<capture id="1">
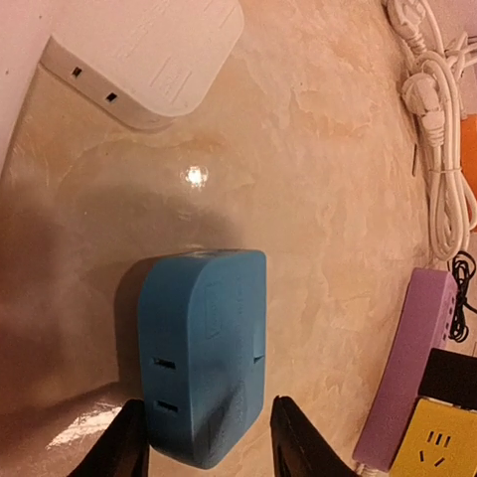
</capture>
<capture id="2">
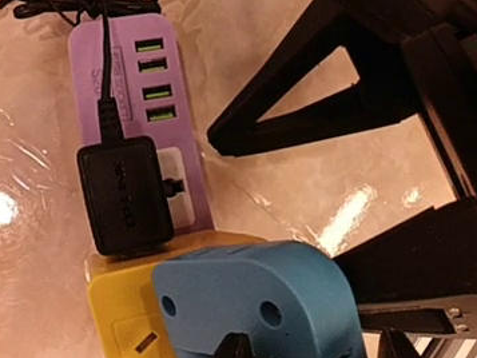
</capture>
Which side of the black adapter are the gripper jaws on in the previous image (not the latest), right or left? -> Left.
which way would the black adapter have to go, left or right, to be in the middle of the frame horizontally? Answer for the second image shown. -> Right.
